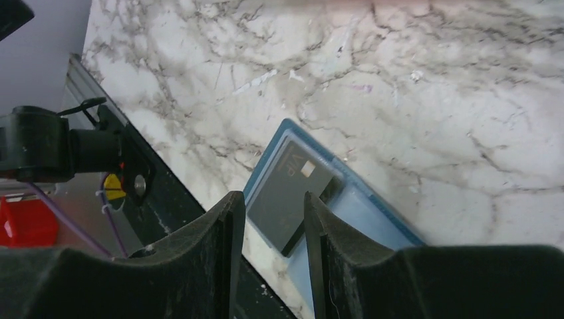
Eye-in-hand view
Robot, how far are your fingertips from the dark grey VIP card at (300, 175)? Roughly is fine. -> The gap is 8 centimeters.
